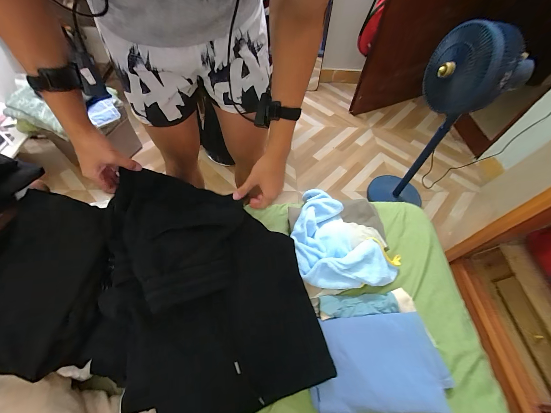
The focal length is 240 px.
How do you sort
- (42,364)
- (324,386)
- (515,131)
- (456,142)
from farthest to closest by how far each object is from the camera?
(456,142)
(515,131)
(324,386)
(42,364)

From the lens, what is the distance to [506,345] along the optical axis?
2.517 feet

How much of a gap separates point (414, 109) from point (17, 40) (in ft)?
6.294

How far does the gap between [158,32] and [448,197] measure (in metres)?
1.315

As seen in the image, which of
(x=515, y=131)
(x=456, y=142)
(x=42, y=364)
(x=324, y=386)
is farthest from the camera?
(x=456, y=142)

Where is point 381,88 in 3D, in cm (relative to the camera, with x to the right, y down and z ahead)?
(70.4, -78.2, 156.2)

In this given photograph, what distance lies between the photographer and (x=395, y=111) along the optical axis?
5.581ft

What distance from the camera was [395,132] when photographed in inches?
62.70

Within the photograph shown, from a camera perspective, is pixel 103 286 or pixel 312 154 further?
pixel 312 154

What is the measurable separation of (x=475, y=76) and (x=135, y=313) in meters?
0.992

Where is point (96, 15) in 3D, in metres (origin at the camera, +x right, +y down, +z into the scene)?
(-0.338, -0.359, 0.446)

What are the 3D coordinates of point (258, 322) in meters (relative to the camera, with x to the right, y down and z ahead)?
(-0.036, 0.244, 0.498)

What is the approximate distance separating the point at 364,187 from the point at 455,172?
433 mm

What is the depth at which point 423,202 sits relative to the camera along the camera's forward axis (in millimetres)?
1222

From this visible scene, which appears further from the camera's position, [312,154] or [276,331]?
[312,154]

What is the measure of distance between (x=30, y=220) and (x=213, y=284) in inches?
15.05

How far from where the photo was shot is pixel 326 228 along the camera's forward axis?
0.623m

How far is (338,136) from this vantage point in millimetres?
1589

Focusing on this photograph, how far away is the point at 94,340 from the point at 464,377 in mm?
703

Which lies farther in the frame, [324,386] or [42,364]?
[324,386]

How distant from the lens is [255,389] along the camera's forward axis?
17.62 inches

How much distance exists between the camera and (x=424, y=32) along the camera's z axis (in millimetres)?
1322

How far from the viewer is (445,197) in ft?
3.814
